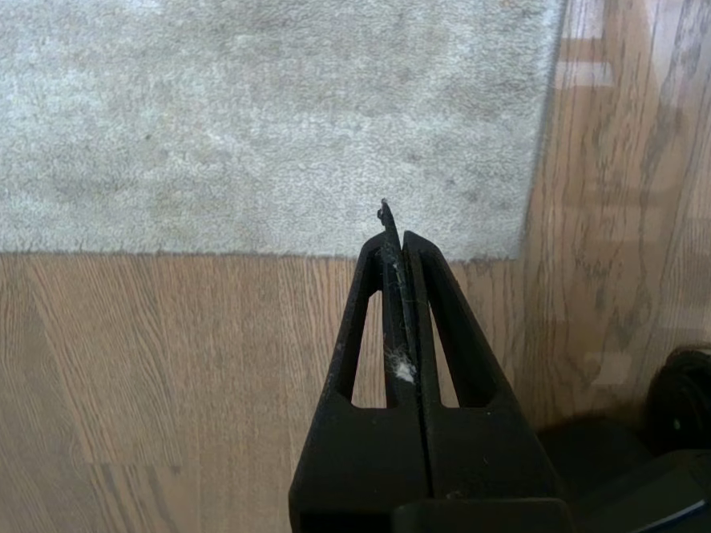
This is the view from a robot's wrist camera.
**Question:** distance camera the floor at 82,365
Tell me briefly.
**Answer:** Around 22.7 in.

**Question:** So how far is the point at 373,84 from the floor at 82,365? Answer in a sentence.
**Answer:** I get 17.3 in.

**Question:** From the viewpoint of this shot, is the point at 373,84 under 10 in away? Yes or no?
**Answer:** no

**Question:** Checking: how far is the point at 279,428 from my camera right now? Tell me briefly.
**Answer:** Roughly 23.6 in.

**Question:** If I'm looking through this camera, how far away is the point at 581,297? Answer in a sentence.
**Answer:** It's roughly 20.4 in from the lens.

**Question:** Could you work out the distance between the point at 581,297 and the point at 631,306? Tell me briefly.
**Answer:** Estimated: 2.1 in.

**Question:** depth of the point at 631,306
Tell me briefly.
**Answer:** 20.5 in or so.

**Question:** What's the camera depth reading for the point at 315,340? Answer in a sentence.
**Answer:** That's 21.5 in.

